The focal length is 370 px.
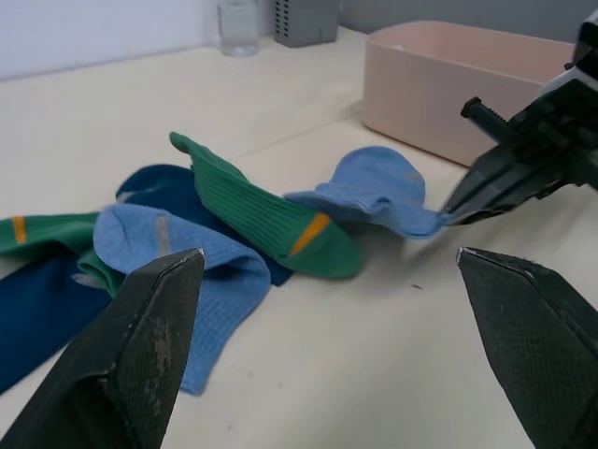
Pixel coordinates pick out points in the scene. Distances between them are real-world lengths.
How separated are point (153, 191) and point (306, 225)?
0.475 ft

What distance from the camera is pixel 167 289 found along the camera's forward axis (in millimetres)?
73

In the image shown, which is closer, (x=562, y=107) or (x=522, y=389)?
(x=522, y=389)

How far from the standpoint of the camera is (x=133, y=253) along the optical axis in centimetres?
21.8

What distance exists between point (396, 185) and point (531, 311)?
0.827 feet

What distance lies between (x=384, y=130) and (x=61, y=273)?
0.34 metres

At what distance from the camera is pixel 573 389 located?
0.199ft

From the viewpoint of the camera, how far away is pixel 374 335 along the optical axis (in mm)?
224

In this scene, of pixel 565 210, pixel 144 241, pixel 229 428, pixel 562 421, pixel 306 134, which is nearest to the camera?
pixel 562 421

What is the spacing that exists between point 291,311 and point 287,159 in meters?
0.19

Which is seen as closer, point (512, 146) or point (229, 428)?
point (229, 428)

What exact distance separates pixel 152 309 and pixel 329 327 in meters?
0.17

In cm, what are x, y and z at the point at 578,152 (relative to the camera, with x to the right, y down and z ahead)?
(15.7, -3.9, 20.7)

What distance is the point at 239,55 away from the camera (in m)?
0.67

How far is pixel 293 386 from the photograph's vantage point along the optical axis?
0.649ft

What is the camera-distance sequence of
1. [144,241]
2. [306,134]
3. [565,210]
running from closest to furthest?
[144,241] → [565,210] → [306,134]

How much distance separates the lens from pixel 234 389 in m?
0.20

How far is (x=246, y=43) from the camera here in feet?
2.16

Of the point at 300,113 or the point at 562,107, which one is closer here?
the point at 562,107

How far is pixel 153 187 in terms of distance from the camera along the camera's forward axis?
1.047 ft

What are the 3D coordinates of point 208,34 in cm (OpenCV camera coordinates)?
(-17.4, -35.7, 69.8)

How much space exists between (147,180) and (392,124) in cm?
26.6

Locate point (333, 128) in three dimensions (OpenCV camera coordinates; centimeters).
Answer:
(3.9, -11.3, 44.6)
